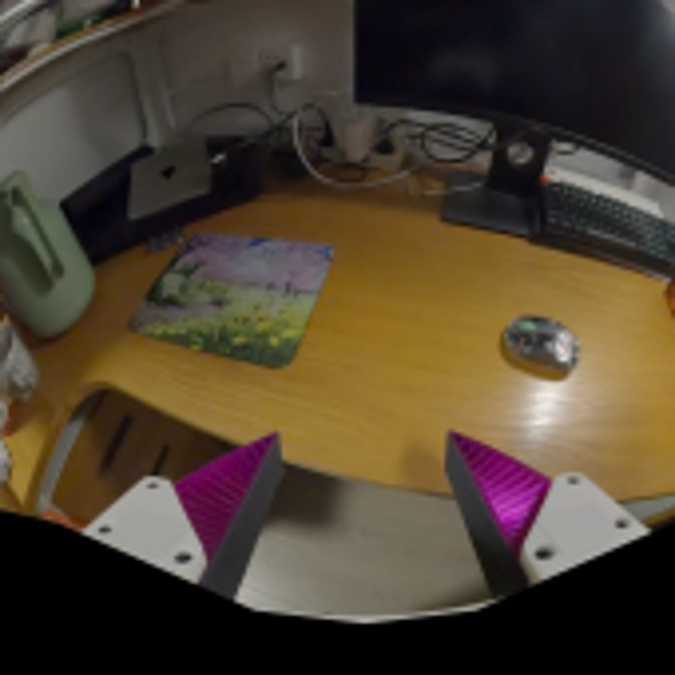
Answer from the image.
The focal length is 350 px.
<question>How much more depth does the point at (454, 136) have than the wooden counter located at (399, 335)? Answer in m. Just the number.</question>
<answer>0.143</answer>
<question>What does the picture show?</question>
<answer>It shows an open gripper facing a wooden computer desk with a monitor, keyboard, mouse, mouse pad and green jug.</answer>
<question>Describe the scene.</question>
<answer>A gripper with two magenta-lined fingers is held in front of a curved wooden desk. On the desk are a colorful mouse pad with a flowery landscape, a computer mouse, a keyboard and a dark monitor on a stand. A green jug stands on the left, near a silver device with a logo, and cables are tangled along the wall.</answer>
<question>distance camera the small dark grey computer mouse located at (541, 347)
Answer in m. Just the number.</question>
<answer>0.350</answer>
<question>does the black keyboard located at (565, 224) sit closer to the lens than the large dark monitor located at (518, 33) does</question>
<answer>nope</answer>
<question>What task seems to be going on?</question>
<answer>The gripper may be about to move the computer mouse onto the mouse pad.</answer>
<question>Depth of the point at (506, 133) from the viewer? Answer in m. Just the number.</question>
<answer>0.467</answer>
